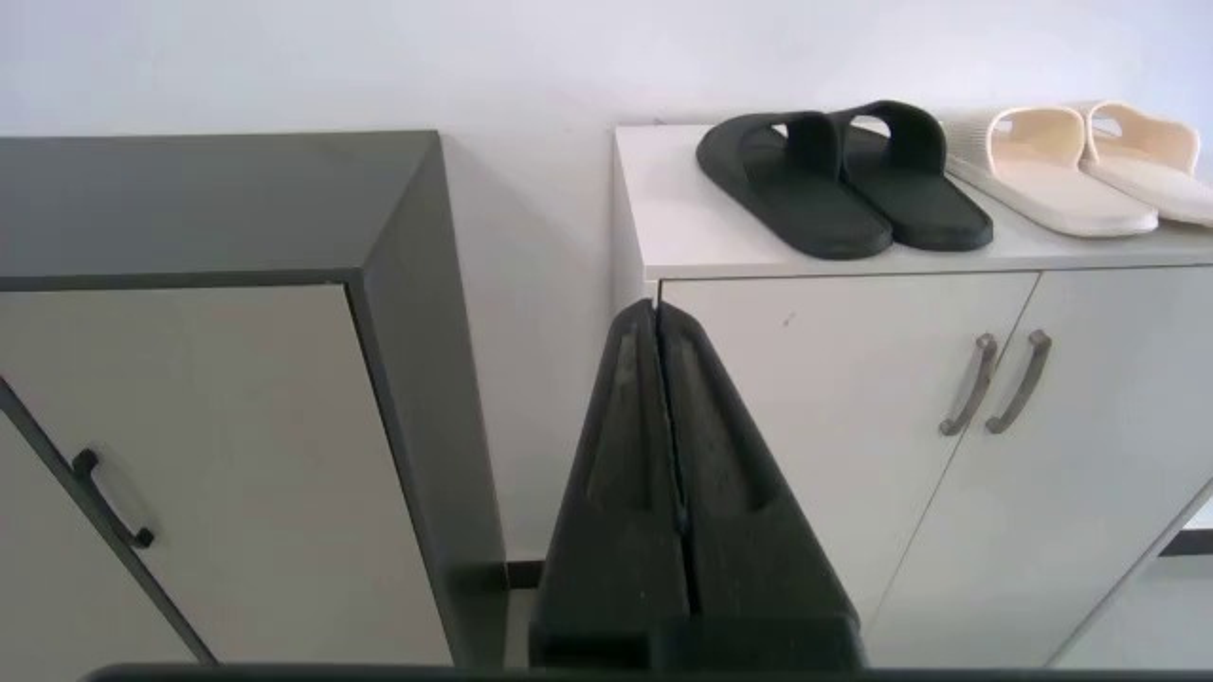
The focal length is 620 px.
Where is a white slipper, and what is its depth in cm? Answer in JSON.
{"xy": [1013, 144], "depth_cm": 47.4}
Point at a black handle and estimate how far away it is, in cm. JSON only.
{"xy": [86, 461], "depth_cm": 43.5}
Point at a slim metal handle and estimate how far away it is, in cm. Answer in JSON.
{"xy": [1043, 343], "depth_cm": 40.8}
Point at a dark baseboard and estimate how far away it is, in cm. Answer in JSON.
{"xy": [520, 576], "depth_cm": 101.5}
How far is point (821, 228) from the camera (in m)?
0.378
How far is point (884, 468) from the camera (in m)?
0.491
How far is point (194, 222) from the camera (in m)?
0.403
